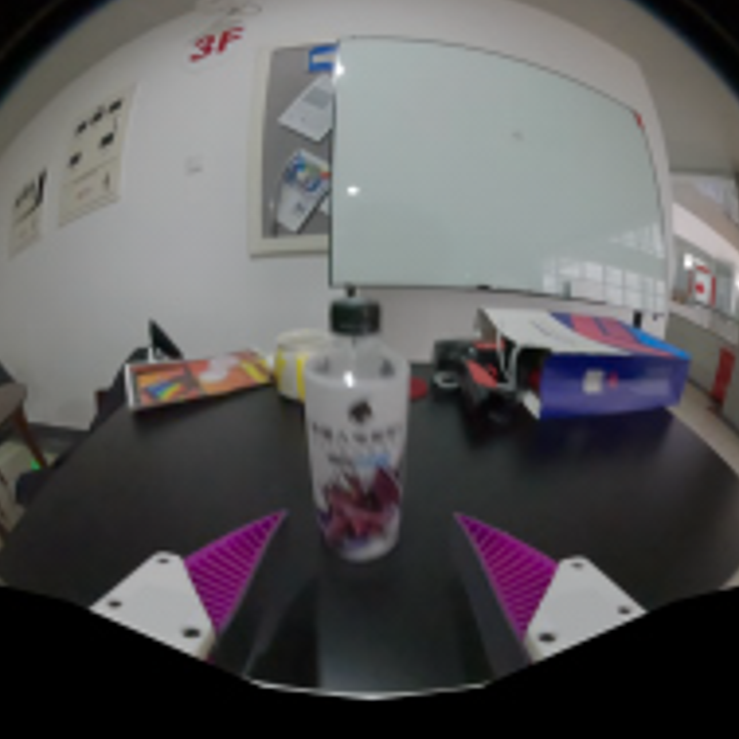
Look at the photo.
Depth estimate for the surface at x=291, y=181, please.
roughly 1152 millimetres
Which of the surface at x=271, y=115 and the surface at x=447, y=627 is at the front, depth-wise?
the surface at x=447, y=627
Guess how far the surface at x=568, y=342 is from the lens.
roughly 506 millimetres
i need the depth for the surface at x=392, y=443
roughly 205 millimetres
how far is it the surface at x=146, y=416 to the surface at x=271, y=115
roughly 1250 millimetres
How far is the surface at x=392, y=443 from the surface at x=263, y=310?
roughly 1256 millimetres
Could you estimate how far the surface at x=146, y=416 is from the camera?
roughly 434 millimetres
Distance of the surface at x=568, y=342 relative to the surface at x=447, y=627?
roughly 489 millimetres
